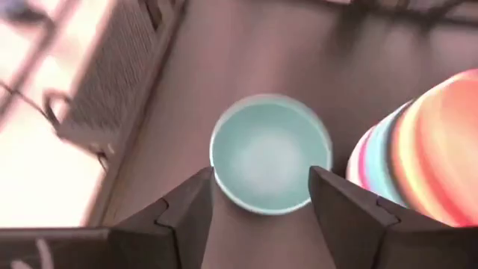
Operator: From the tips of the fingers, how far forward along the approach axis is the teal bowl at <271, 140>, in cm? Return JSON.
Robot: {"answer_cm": 21.1}
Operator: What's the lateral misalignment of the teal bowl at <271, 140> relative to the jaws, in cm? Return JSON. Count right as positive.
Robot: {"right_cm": 3.0}
